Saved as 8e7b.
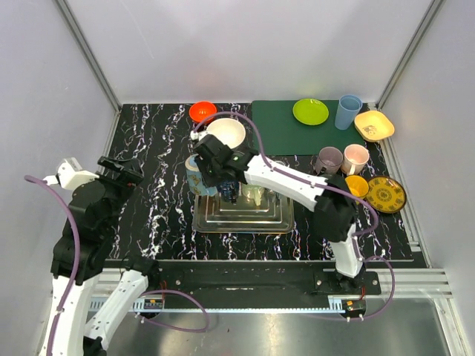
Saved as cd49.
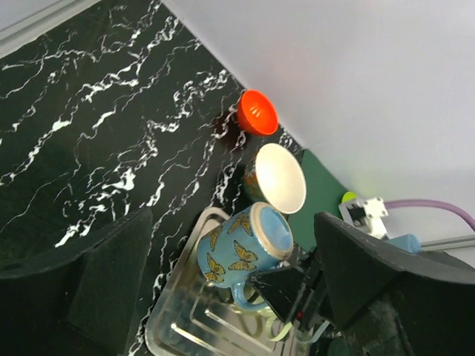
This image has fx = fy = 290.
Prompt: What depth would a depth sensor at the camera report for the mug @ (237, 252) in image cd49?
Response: ~14.4 inches

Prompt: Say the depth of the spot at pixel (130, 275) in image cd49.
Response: ~4.6 inches

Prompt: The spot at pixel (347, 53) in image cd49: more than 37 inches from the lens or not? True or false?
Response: false

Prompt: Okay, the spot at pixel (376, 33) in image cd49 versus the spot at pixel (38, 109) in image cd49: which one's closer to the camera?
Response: the spot at pixel (38, 109) in image cd49

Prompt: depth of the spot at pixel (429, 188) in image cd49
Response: ~32.0 inches

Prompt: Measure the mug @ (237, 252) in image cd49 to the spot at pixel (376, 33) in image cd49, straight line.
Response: ~20.3 inches

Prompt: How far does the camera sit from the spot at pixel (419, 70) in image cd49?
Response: ~23.4 inches

